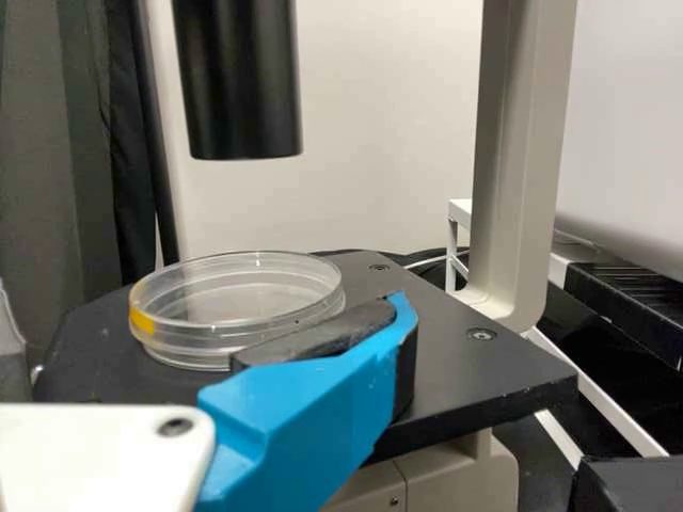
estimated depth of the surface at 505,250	9.4 inches
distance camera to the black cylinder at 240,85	6.7 inches
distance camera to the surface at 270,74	6.8 inches
